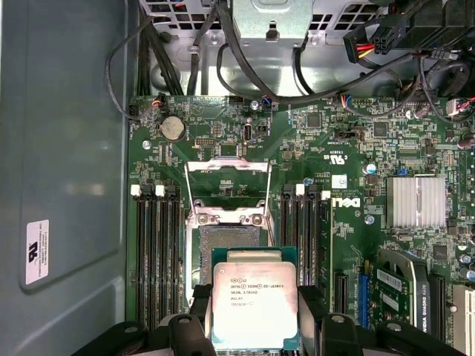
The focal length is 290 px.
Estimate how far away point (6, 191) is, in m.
0.126
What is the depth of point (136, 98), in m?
0.261
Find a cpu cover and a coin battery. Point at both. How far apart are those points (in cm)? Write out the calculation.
Cpu cover: pixel (215, 165), depth ≈ 25.6 cm
Coin battery: pixel (172, 128), depth ≈ 25.4 cm
Difference across the image ≈ 4.9 cm
Depth difference = 25.6 − 25.4 = 0.2 cm
Total distance = √(difference across the image² + depth difference²) = √(4.9² + 0.2²) = 4.9 cm
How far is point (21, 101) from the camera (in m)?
0.135
